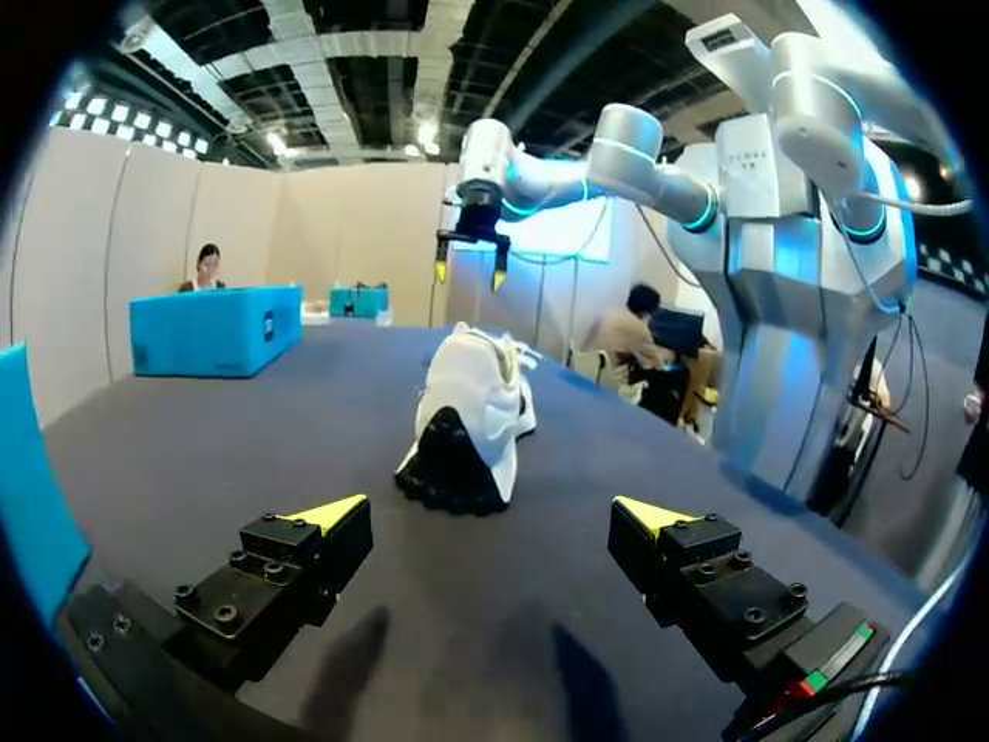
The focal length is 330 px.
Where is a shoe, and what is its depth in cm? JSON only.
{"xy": [458, 467], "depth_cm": 21.8}
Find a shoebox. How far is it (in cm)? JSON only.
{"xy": [362, 302], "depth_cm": 170.2}
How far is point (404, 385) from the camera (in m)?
0.498
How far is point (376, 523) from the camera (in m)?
0.199
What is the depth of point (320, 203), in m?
2.052
